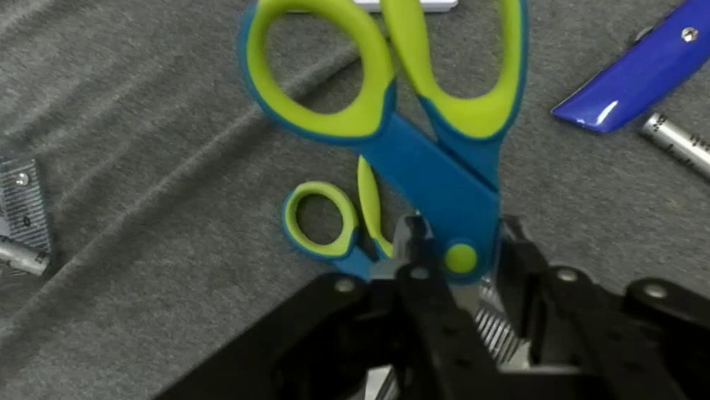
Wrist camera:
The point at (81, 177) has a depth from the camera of 32.9 cm.
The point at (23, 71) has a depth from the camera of 34.8 cm.
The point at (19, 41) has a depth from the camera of 35.2 cm.
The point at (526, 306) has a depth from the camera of 13.6 cm.
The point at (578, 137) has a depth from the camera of 29.2 cm.
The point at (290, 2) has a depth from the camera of 14.6 cm.
